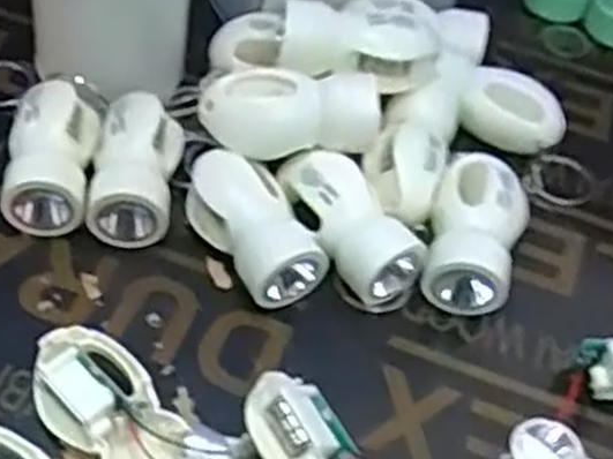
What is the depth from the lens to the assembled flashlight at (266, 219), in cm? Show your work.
Edges: (195, 158), (309, 296)
Actual size parallel to the image plane ≈ 6.8 cm
Apparent size = √((309 − 195)² + (296 − 158)²) = 179 px
Focal length ≈ 920 px
Depth = focal length × actual size / apparent size = 920 × 6.8 / 179 = 34.9 cm
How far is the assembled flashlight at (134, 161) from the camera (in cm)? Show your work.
Edges: (150, 94), (120, 250)
Actual size parallel to the image plane ≈ 6.2 cm
Apparent size = √((150 − 120)² + (250 − 94)²) = 159 px
Depth = focal length × actual size / apparent size = 920 × 6.2 / 159 = 35.9 cm
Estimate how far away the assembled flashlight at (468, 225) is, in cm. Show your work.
Edges: (494, 155), (450, 315)
Actual size parallel to the image plane ≈ 6.4 cm
Apparent size = √((494 − 450)² + (315 − 155)²) = 166 px
Depth = focal length × actual size / apparent size = 920 × 6.4 / 166 = 35.5 cm
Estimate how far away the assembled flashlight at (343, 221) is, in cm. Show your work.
Edges: (290, 158), (408, 298)
Actual size parallel to the image plane ≈ 7.0 cm
Apparent size = √((408 − 290)² + (298 − 158)²) = 183 px
Depth = focal length × actual size / apparent size = 920 × 7.0 / 183 = 35.2 cm
